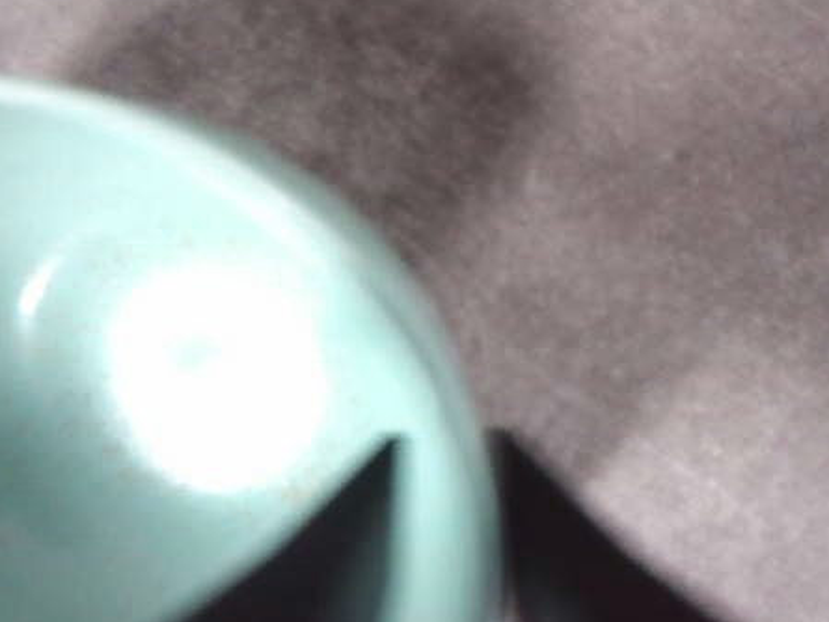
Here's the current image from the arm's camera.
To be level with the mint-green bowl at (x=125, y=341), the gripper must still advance 1.1 in.
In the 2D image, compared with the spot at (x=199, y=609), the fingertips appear higher.
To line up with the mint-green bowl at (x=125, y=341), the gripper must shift left.
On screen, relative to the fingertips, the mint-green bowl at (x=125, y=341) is higher.
